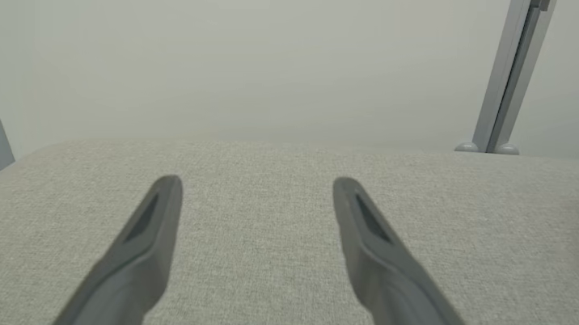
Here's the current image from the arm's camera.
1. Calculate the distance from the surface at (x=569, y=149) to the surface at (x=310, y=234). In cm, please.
64.4 cm.
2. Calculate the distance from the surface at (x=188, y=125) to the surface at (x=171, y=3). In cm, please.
22.6 cm.
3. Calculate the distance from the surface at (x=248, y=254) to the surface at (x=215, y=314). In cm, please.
5.3 cm.
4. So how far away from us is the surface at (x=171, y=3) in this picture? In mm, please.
654 mm.
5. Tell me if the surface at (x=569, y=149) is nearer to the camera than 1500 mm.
Yes.
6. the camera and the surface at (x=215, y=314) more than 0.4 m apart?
No.
